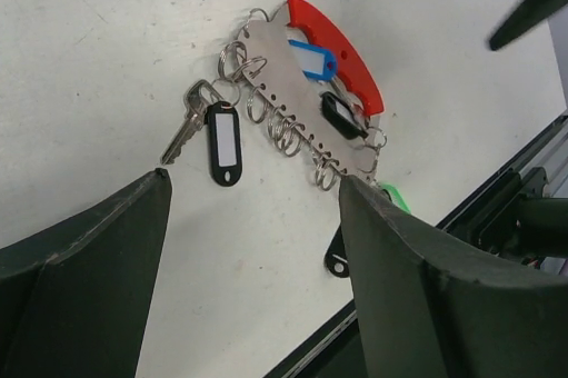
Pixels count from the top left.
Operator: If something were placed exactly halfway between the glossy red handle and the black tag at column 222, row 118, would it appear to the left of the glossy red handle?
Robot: yes
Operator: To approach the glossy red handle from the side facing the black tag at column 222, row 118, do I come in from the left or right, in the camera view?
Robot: left
